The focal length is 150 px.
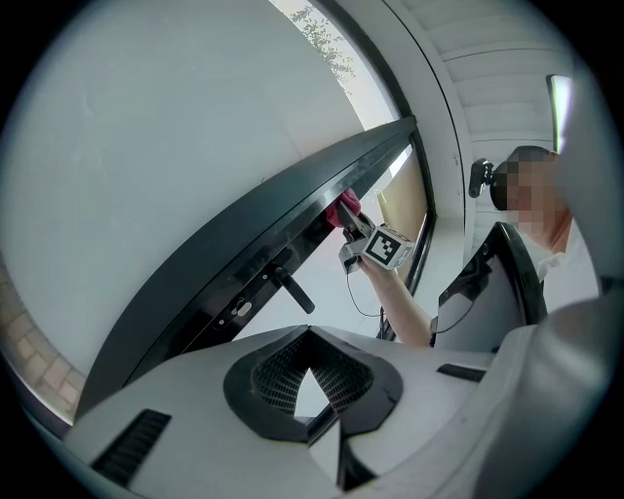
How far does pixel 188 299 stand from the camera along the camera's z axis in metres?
0.166

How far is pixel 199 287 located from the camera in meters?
0.176

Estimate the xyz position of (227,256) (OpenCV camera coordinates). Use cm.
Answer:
(-12.4, 1.9, 20.0)

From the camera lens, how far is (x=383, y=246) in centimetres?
25.9

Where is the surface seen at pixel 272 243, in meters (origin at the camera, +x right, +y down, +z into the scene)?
(-0.066, -0.001, 0.244)

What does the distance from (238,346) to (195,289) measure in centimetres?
16.6

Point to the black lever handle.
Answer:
(290, 289)

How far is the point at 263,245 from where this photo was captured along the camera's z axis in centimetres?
23.4

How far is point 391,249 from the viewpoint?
0.251 meters

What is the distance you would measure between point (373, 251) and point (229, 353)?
0.892ft

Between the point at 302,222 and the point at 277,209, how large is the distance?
0.184 ft

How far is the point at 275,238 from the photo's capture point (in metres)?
0.247

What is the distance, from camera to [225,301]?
0.669 ft

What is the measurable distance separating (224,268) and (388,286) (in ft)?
1.040

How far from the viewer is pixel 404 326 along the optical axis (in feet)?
0.892
